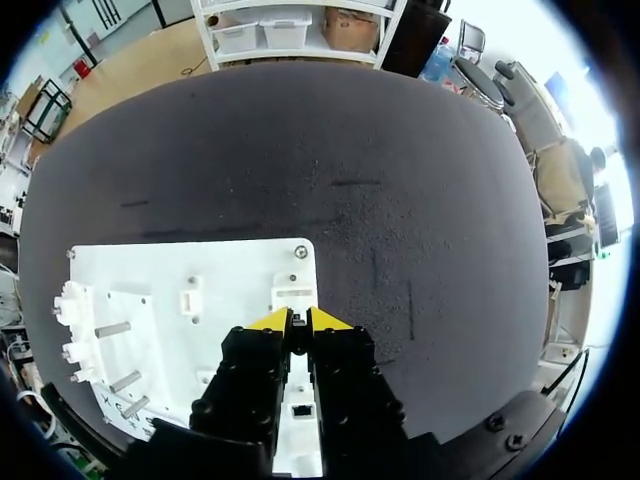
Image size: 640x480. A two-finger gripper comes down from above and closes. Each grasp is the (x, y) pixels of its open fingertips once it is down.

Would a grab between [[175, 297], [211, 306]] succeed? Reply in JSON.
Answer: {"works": true}

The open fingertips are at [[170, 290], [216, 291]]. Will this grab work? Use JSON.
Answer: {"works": true}

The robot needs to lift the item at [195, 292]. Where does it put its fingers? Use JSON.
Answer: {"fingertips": [[175, 297], [212, 303]]}

